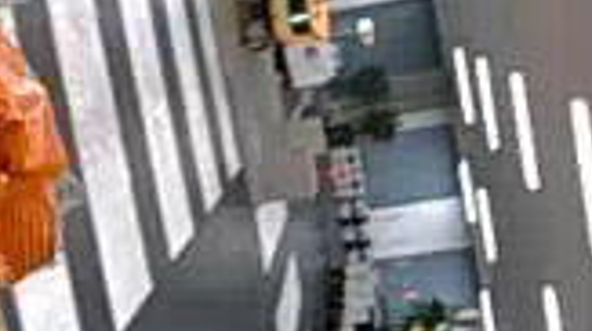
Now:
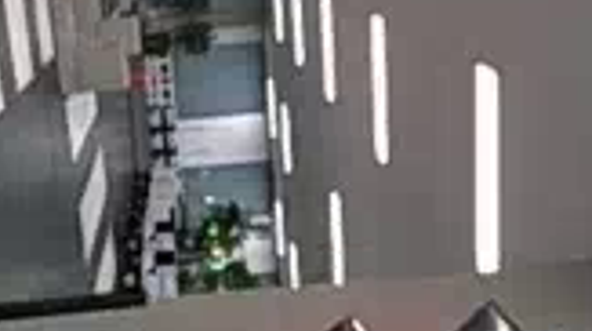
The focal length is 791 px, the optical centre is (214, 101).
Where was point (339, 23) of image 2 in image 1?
[535, 107]
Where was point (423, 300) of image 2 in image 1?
out of view
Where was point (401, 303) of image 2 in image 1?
out of view
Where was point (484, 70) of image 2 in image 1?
out of view
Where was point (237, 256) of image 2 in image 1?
out of view
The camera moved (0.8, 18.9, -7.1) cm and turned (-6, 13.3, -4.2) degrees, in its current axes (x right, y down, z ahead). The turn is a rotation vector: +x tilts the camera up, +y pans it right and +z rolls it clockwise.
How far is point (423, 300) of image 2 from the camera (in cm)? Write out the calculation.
Match in image 1: out of view, so can't triangulate
Depth by eye ≈ 294.0 cm
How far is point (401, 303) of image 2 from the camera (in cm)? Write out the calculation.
Match in image 1: out of view, so can't triangulate
Depth by eye ≈ 291.3 cm
